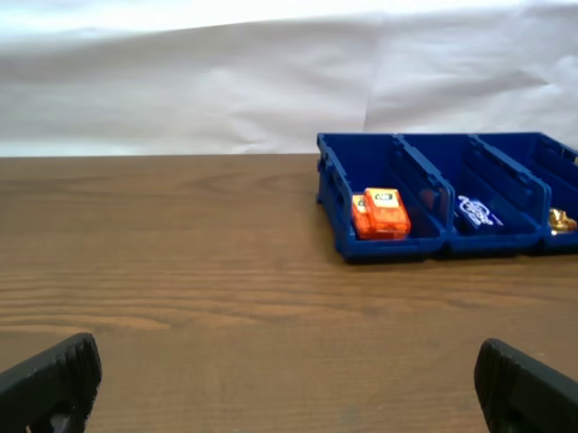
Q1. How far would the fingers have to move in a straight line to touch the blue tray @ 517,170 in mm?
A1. 394

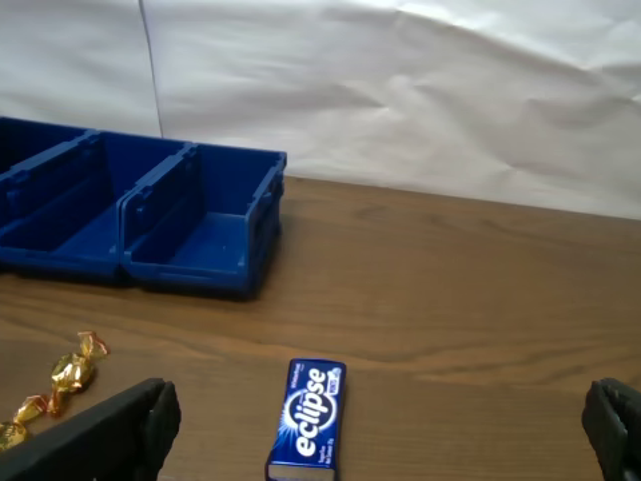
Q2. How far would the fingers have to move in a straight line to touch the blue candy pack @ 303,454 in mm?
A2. 163

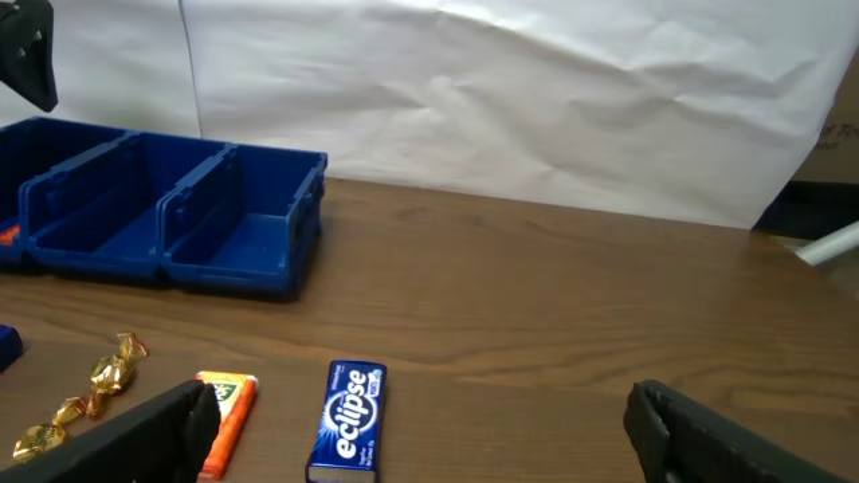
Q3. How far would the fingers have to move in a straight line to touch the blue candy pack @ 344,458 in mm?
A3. 163

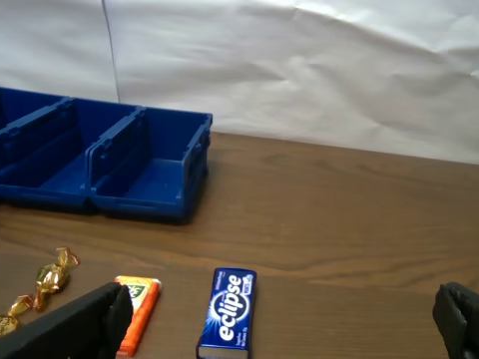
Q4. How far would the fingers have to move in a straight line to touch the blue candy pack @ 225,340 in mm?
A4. 163

